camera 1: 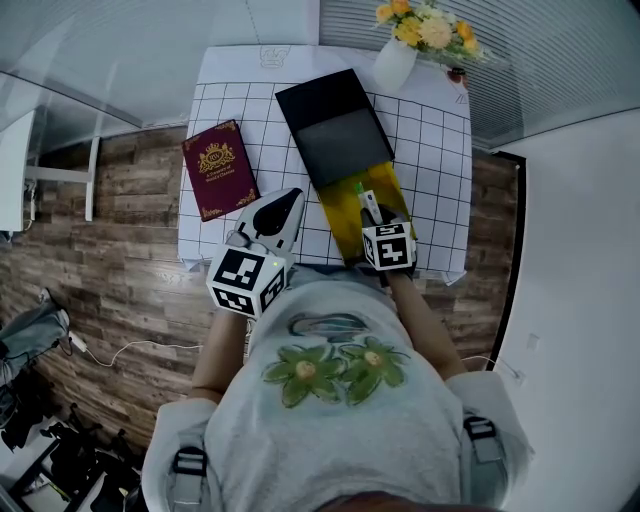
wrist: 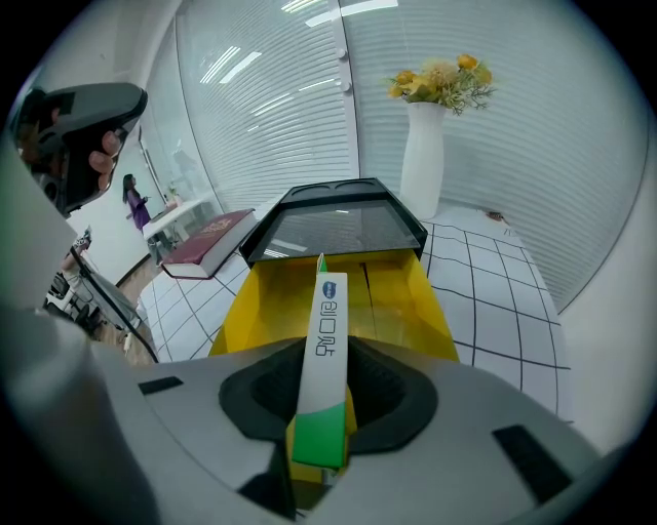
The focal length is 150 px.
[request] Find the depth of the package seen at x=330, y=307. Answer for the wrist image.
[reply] 10.2 centimetres.
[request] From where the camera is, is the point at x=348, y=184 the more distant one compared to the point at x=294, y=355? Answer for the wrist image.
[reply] Yep.
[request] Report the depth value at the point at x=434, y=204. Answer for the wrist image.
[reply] 29.3 centimetres.
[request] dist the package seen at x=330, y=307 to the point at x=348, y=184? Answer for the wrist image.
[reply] 29.8 centimetres.
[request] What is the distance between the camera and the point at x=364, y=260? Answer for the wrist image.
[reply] 22.1 centimetres.
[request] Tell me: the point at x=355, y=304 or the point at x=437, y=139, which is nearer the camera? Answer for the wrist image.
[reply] The point at x=355, y=304.
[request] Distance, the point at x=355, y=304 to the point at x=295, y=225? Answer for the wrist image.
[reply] 14.4 centimetres.
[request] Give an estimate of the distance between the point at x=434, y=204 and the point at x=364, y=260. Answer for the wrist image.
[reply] 23.2 centimetres.
